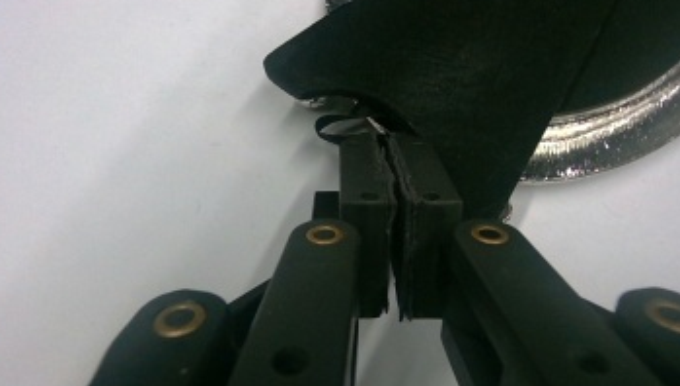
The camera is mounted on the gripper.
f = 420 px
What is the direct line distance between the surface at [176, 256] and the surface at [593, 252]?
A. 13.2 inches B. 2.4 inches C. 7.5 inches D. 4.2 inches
D. 4.2 inches
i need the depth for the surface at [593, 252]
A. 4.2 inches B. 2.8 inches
A. 4.2 inches
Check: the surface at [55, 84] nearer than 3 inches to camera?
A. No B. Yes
A. No
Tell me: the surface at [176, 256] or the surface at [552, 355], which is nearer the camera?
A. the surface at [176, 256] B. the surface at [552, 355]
B. the surface at [552, 355]
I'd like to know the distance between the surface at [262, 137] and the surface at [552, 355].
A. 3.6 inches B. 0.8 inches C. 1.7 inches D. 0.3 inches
A. 3.6 inches
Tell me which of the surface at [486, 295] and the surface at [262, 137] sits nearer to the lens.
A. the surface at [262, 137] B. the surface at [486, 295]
B. the surface at [486, 295]
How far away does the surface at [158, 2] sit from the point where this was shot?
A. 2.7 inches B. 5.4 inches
B. 5.4 inches
